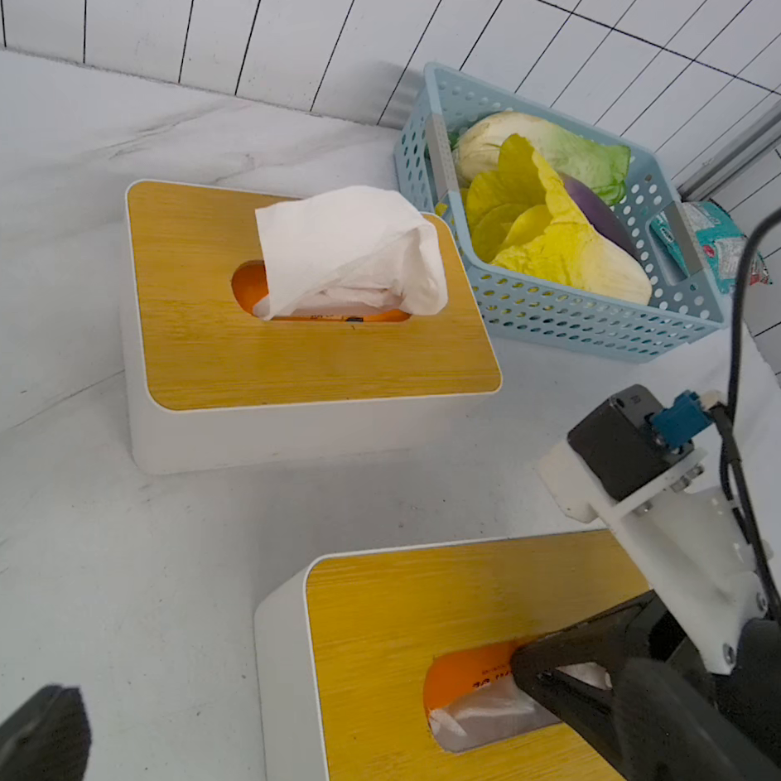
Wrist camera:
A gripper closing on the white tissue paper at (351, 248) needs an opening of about 69 mm.
